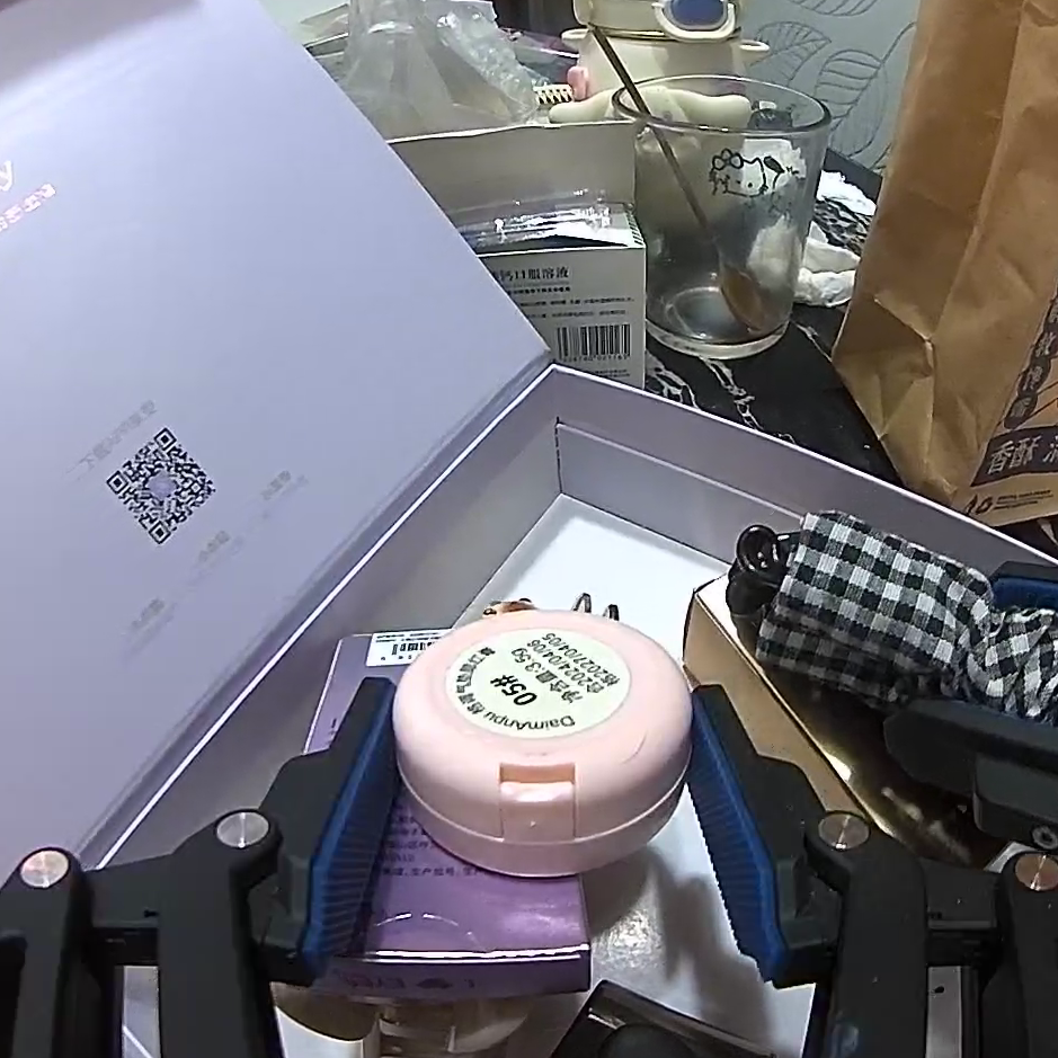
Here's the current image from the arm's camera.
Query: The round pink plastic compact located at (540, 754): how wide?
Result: Roughly 1.8 inches.
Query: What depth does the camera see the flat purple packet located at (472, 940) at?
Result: Roughly 3.4 inches.
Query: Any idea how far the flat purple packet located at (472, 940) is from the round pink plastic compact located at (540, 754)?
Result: Roughly 1.2 inches.
